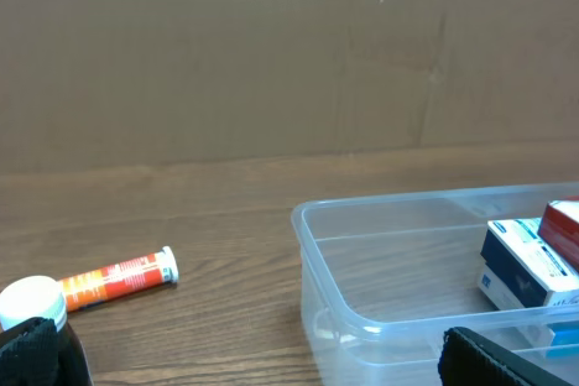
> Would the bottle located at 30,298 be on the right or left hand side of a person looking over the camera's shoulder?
left
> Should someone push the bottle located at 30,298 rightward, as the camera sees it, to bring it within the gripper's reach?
yes
